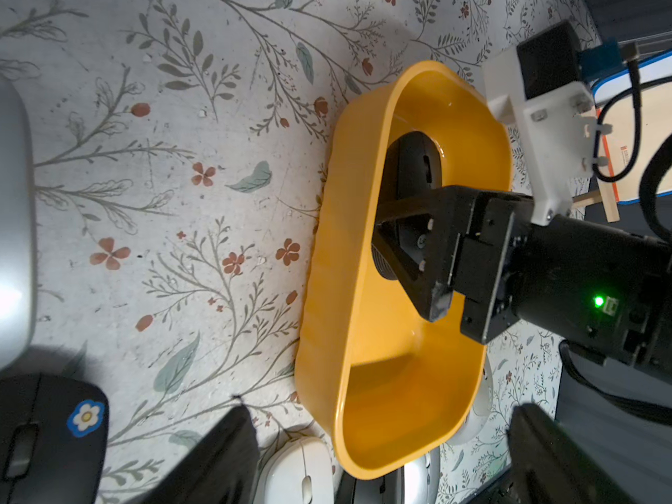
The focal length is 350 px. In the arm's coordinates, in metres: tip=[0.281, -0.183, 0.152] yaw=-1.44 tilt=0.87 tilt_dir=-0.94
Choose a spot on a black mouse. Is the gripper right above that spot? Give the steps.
Black mouse: at (1, 469)
Where the gripper would land: (200, 307)
Offset right in the image ≈ -0.076 m
Offset up in the image ≈ -0.033 m
Image right, in the arm's axes = (cos(yaw), sin(yaw)) = (cos(-1.44), sin(-1.44)) = (0.130, -0.991)
Image up, in the arm's axes = (-sin(yaw), cos(yaw)) = (0.991, 0.130)
Move = offset right × image right + offset up × image up = -0.076 × (0.130, -0.991) + (-0.033) × (0.991, 0.130) = (-0.043, 0.071) m
Goal = tip + move = (0.281, -0.183) + (-0.043, 0.071) = (0.238, -0.112) m
Distance to move = √((-0.043)² + 0.071²) = 0.083 m
Lined up (within 0.02 m)? 0.083 ≥ 0.02, so no
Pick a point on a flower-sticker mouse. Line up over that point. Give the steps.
Flower-sticker mouse: at (87, 415)
Where the gripper would land: (200, 307)
Offset right in the image ≈ -0.052 m
Offset up in the image ≈ -0.027 m
Image right, in the arm's axes = (cos(yaw), sin(yaw)) = (cos(-1.44), sin(-1.44)) = (0.130, -0.991)
Image up, in the arm's axes = (-sin(yaw), cos(yaw)) = (0.991, 0.130)
Move = offset right × image right + offset up × image up = -0.052 × (0.130, -0.991) + (-0.027) × (0.991, 0.130) = (-0.034, 0.048) m
Goal = tip + move = (0.281, -0.183) + (-0.034, 0.048) = (0.247, -0.135) m
Distance to move = √((-0.034)² + 0.048²) = 0.059 m
Lined up already (within 0.02 m)? 0.059 ≥ 0.02, so no
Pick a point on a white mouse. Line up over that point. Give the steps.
White mouse: at (293, 503)
Where the gripper would land: (200, 307)
Offset right in the image ≈ 0.040 m
Offset up in the image ≈ -0.122 m
Image right, in the arm's axes = (cos(yaw), sin(yaw)) = (cos(-1.44), sin(-1.44)) = (0.130, -0.991)
Image up, in the arm's axes = (-sin(yaw), cos(yaw)) = (0.991, 0.130)
Move = offset right × image right + offset up × image up = 0.040 × (0.130, -0.991) + (-0.122) × (0.991, 0.130) = (-0.116, -0.056) m
Goal = tip + move = (0.281, -0.183) + (-0.116, -0.056) = (0.165, -0.239) m
Distance to move = √((-0.116)² + (-0.056)²) = 0.129 m
Lined up already (within 0.02 m)? 0.129 ≥ 0.02, so no
